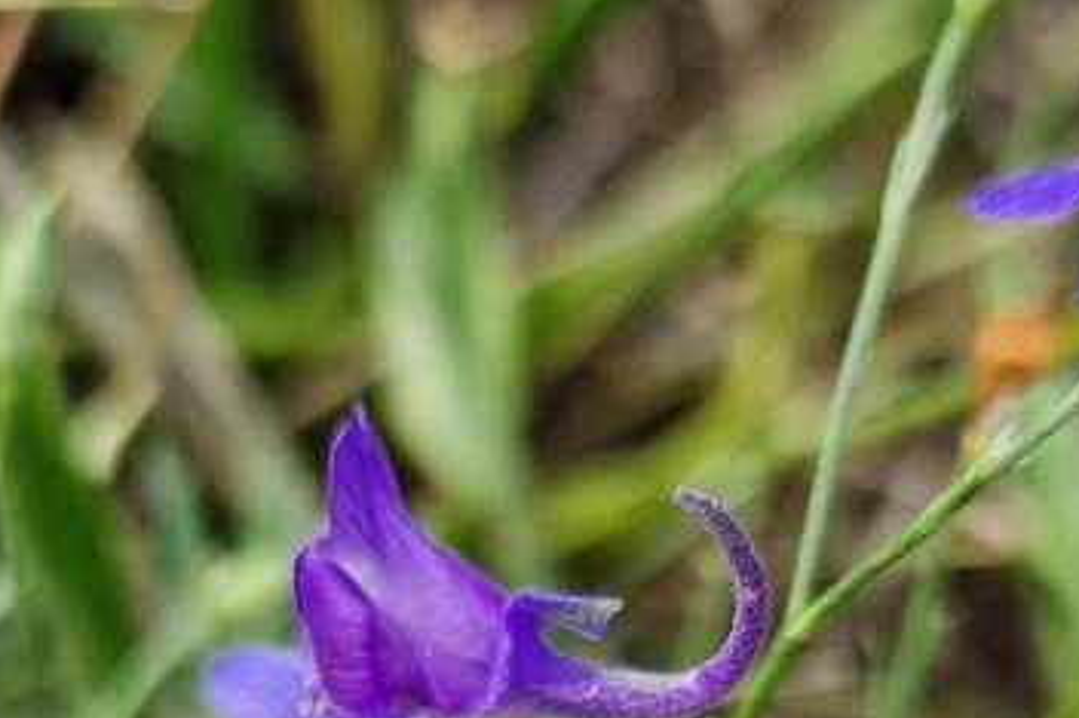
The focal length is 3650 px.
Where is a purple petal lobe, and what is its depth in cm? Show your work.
Location: (393, 599)
Endpoints: (329, 446), (442, 716)
Size in pixels = sqrt((442 - 329)^2 + (716 - 446)^2) = 293 px
True size: about 1.2 cm
Depth = focal length * true size / size in pixels = 3650 * 1.2 / 293 = 14.9 cm
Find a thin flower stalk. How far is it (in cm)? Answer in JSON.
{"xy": [887, 259], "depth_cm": 15.5}
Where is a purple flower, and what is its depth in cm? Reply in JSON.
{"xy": [409, 682], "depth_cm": 15.2}
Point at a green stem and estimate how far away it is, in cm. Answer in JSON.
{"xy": [899, 550], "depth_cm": 14.5}
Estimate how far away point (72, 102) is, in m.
0.272
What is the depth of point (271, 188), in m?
0.273
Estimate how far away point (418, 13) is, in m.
0.285
